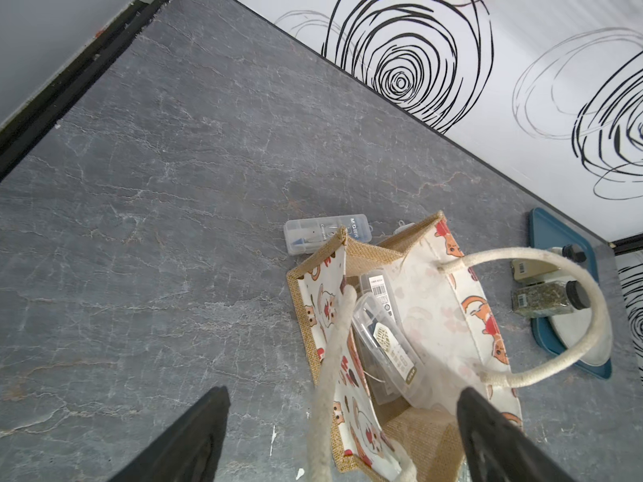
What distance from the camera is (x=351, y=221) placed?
0.388 meters

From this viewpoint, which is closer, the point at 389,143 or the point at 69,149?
the point at 69,149

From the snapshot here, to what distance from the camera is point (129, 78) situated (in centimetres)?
36.0

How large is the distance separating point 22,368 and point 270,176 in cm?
29.2

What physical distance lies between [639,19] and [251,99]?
57.9 cm

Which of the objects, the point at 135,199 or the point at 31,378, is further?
the point at 135,199

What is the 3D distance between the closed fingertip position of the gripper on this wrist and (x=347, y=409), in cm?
19.8

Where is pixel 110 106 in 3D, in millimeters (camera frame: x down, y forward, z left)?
(-148, 341, 246)

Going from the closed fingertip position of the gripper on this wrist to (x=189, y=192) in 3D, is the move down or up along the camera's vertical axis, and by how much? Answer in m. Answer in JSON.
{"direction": "up", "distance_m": 0.106}

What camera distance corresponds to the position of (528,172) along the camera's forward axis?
60.2cm

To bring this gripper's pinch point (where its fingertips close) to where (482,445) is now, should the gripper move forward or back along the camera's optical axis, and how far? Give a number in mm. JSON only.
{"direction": "back", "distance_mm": 20}

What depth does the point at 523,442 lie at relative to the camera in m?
0.063

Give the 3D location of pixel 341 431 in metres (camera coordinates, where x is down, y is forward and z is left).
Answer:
(0.202, 0.301, -0.023)

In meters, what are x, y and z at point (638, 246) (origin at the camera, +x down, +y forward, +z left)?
(0.013, 0.655, -0.852)

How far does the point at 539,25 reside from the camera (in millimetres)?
401

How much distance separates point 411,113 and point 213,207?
17.96 inches

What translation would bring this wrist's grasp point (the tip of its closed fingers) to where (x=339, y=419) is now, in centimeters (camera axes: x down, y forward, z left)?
(13.9, 21.0, -1.4)

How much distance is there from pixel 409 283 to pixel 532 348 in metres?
0.324

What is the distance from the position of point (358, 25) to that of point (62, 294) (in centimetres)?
54.8

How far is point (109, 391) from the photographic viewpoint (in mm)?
261

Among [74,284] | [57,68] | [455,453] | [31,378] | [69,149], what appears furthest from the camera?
[57,68]

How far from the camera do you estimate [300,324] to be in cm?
33.3

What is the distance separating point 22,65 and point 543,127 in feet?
2.661

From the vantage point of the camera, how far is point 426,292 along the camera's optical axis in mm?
316

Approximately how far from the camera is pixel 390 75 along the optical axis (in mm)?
529

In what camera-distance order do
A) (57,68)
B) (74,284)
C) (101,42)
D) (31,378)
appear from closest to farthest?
(31,378)
(74,284)
(57,68)
(101,42)
